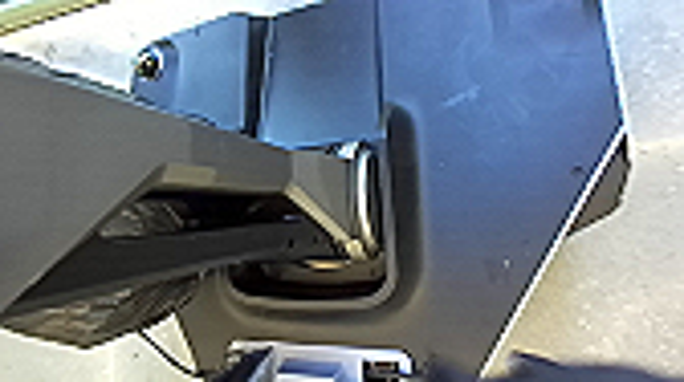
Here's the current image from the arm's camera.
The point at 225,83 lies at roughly 52.4 cm from the camera.
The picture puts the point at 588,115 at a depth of 34.8 cm.
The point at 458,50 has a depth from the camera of 40.0 cm.
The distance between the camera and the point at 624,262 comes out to 56.6 cm.
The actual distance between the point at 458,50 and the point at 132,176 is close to 35.9 cm.
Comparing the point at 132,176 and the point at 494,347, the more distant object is the point at 494,347.
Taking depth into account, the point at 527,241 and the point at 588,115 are 13.3 cm apart.
